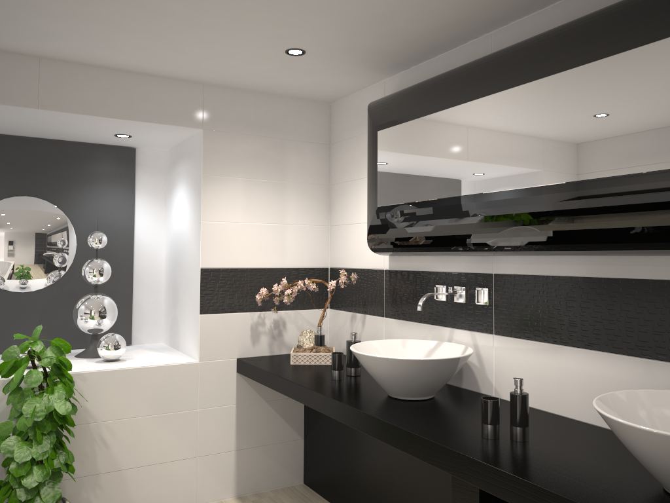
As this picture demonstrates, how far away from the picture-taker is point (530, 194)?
216 centimetres

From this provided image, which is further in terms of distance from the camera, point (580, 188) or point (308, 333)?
point (308, 333)

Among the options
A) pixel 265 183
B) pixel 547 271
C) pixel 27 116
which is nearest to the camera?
pixel 547 271

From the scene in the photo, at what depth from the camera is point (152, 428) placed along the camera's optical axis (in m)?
3.31

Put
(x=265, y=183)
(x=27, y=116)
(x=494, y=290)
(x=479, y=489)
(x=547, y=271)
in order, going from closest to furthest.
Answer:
(x=479, y=489) < (x=547, y=271) < (x=494, y=290) < (x=27, y=116) < (x=265, y=183)

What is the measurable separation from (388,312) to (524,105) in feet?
5.04

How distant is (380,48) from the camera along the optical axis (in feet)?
9.60

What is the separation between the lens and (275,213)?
3752 mm

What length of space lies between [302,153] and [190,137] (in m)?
0.74

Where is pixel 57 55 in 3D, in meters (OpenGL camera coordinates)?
(-1.47, 0.93, -3.07)

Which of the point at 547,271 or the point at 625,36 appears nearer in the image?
the point at 625,36

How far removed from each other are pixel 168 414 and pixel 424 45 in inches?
97.6

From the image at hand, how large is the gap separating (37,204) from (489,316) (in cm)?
292

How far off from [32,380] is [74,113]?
4.64 ft

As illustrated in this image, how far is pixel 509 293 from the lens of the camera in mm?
2568

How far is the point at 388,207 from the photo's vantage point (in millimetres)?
2932

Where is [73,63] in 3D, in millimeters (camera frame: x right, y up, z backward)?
(-1428, 924, -3168)

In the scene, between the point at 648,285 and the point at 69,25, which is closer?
the point at 648,285

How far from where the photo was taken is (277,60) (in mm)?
3121

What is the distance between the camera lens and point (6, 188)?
3.70 metres

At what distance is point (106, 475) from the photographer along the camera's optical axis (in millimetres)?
3182

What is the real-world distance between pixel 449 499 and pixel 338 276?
5.30 feet

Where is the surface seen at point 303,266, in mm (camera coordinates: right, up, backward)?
(-210, -224, -3840)
